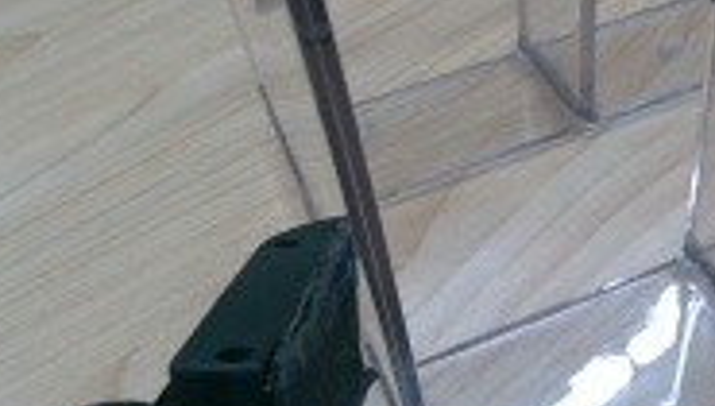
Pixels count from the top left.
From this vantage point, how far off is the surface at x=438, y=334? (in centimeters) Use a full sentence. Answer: Relative to the camera, the surface at x=438, y=334 sits at a depth of 19.4 centimeters.
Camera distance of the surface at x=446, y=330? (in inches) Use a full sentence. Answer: The surface at x=446, y=330 sits 7.6 inches from the camera.
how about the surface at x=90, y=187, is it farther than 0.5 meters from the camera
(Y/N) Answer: N.
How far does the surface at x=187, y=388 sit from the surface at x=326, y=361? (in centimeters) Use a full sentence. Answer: The straight-line distance between the surface at x=326, y=361 and the surface at x=187, y=388 is 1.8 centimeters.
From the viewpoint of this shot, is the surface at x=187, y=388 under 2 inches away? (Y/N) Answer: N.
